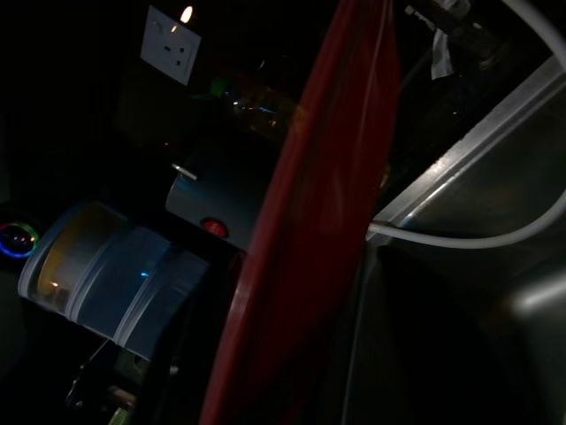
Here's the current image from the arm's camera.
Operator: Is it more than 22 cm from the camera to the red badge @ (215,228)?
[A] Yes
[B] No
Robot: A
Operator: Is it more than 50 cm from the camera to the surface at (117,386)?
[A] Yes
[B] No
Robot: A
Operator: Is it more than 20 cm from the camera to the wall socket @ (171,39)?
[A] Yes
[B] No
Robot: A
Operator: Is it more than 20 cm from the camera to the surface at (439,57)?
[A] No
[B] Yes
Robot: B
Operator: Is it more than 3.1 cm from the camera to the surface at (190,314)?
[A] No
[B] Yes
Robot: B
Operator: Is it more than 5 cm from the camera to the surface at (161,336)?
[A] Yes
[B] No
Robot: A
